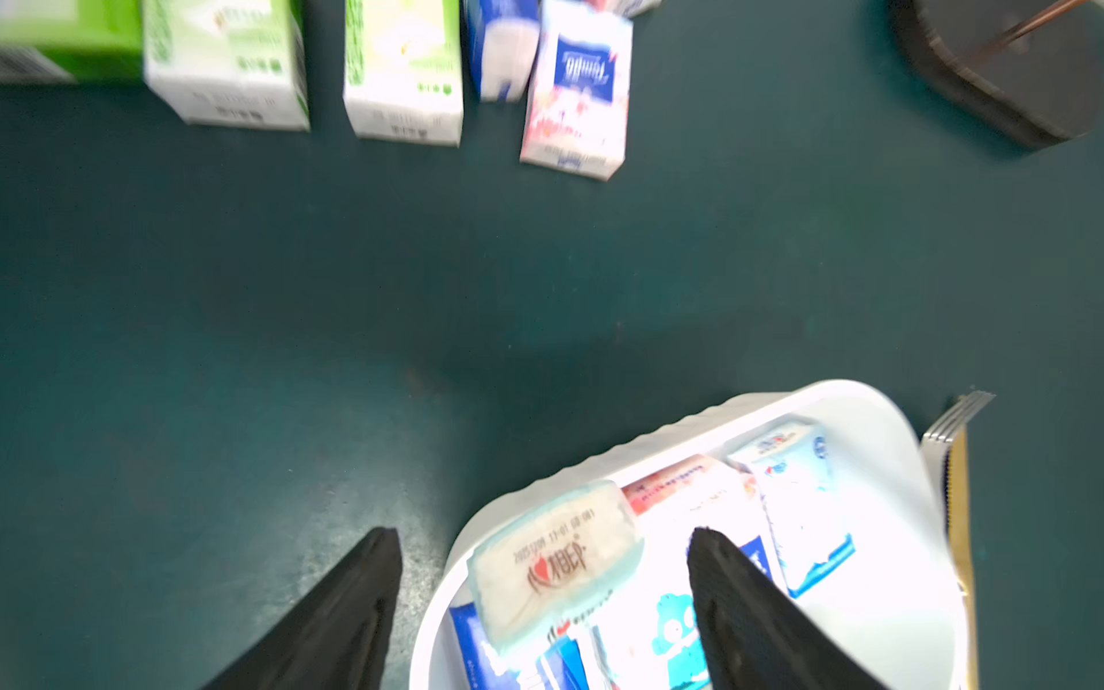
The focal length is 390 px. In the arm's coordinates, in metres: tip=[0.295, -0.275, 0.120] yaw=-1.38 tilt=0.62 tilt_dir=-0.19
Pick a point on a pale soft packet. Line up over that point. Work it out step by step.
Pale soft packet: pixel (556, 560)
Where the gripper would land: (493, 461)
Gap right in the image ≈ 0.011 m
Gap up in the image ≈ -0.015 m
Image right, in the arm's axes = (cos(yaw), sin(yaw)) = (cos(-1.38), sin(-1.38)) = (0.190, -0.982)
Image up, in the arm's axes = (-sin(yaw), cos(yaw)) = (0.982, 0.190)
Move = gap right * image right + gap up * image up = 0.011 * (0.190, -0.982) + (-0.015) * (0.982, 0.190) = (-0.013, -0.014) m
Goal = tip + move = (0.295, -0.275) + (-0.013, -0.014) = (0.282, -0.289) m
Length of the move = sqrt((-0.013)^2 + (-0.014)^2) = 0.019 m
Lined up before moving (within 0.02 m)? 0.019 < 0.02, so yes
